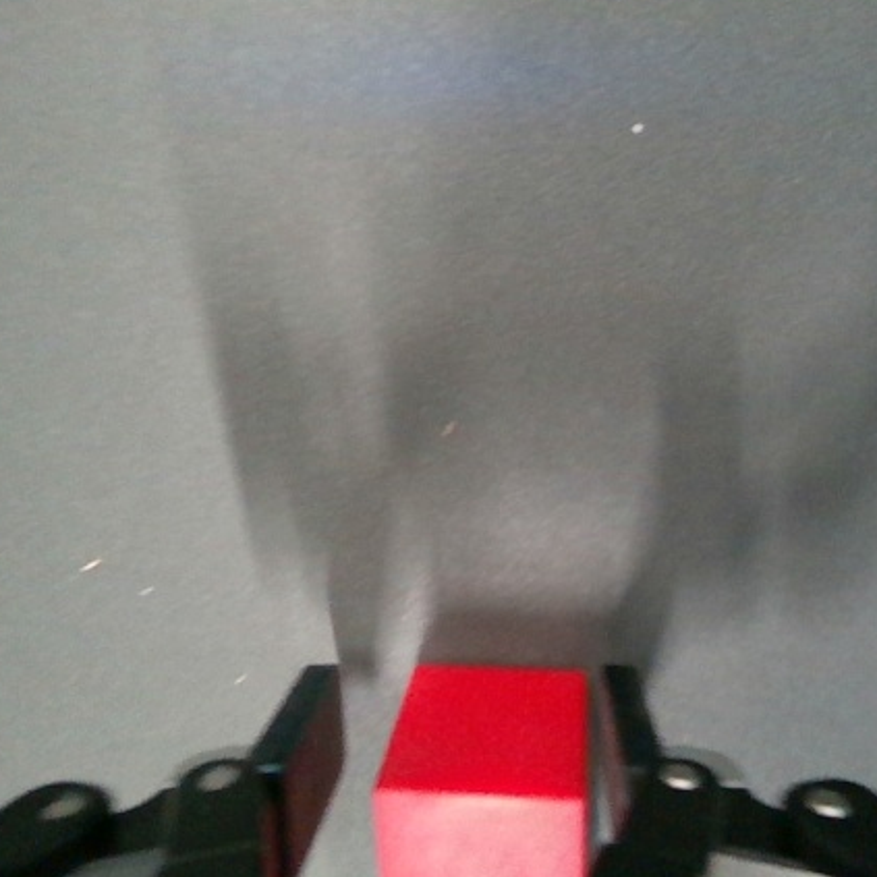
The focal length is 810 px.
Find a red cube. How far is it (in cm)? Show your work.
Position in the image: (484, 801)
Edges: (374, 798), (589, 798)
Size in pixels = 589 - 374 = 215 px
Physical size ~ 3.5 cm
Depth = focal length * physical size / size in pixels = 810 * 3.5 / 215 = 13.2 cm
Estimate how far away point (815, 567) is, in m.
0.15
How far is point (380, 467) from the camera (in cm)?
14.8
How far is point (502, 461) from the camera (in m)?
0.15
